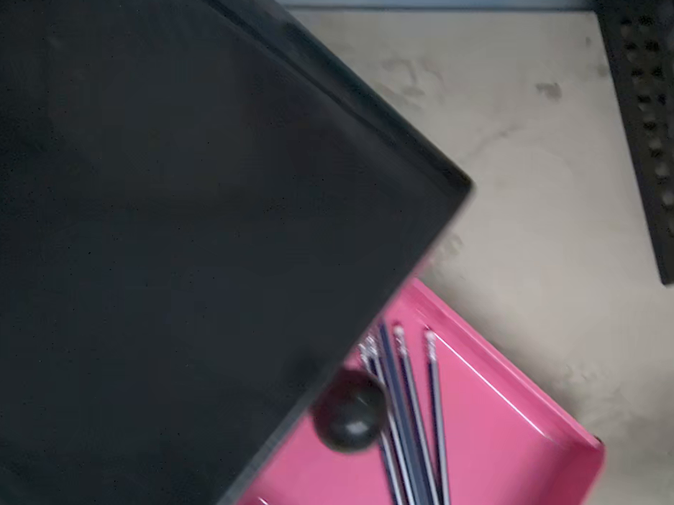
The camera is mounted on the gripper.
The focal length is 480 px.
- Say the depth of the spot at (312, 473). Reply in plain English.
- 313 millimetres, roughly.
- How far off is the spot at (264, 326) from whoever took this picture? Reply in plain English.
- About 154 millimetres from the camera.
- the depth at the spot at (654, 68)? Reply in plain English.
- Maybe 350 millimetres.
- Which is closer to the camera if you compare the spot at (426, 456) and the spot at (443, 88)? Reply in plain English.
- Looks like the spot at (426, 456).
